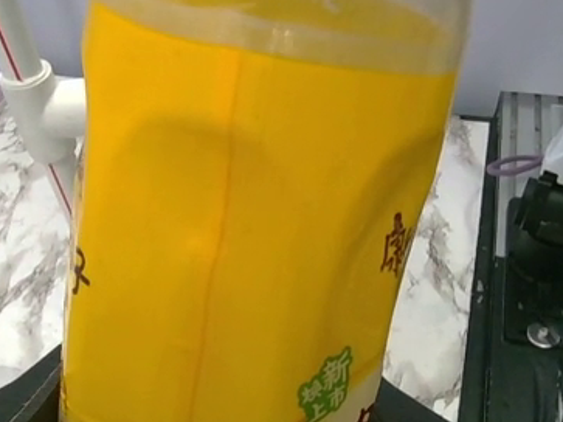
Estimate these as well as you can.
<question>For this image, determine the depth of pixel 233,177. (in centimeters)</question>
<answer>6.5 centimeters</answer>
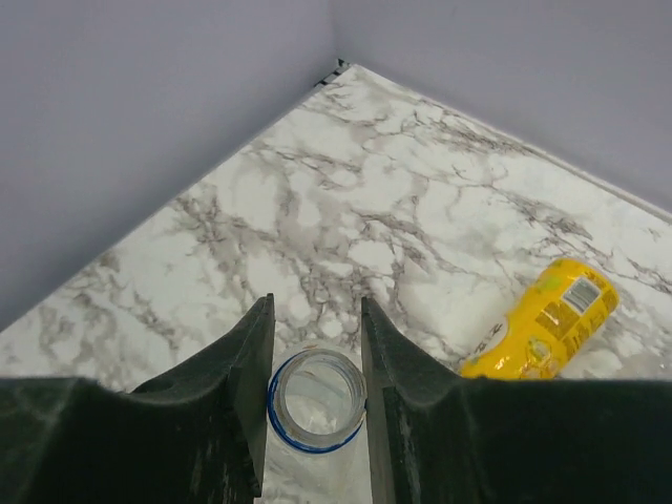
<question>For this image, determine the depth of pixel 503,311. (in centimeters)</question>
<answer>43.0 centimeters</answer>
